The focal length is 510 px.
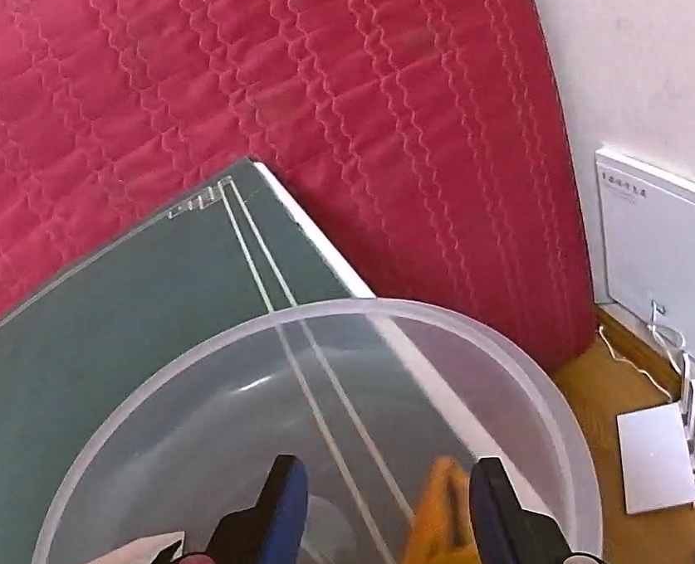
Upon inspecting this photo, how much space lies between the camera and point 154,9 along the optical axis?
548 mm

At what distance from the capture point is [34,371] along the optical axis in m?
0.40

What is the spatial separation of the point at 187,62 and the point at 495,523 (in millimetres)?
648

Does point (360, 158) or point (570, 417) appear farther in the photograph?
point (360, 158)

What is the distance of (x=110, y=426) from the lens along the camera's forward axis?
0.23 m

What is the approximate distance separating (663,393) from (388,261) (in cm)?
63.4

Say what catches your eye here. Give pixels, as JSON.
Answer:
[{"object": "orange striped triangle", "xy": [436, 546]}, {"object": "clear plastic bowl", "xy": [117, 480]}]

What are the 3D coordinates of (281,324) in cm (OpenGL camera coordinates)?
(-3.2, -2.0, -24.4)

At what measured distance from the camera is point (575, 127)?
2.640ft

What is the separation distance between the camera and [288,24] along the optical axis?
24.09 inches

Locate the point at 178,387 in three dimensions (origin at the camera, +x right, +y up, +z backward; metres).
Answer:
(-0.084, -0.051, -0.240)

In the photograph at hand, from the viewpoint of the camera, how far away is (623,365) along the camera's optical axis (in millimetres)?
974

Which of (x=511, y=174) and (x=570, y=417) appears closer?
(x=570, y=417)

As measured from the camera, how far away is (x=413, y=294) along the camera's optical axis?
0.82m

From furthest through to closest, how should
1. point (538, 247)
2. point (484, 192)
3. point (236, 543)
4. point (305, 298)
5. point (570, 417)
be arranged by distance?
point (538, 247) → point (484, 192) → point (305, 298) → point (570, 417) → point (236, 543)

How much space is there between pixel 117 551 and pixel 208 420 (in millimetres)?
80

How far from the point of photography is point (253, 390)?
24.5 centimetres

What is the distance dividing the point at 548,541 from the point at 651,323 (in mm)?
920
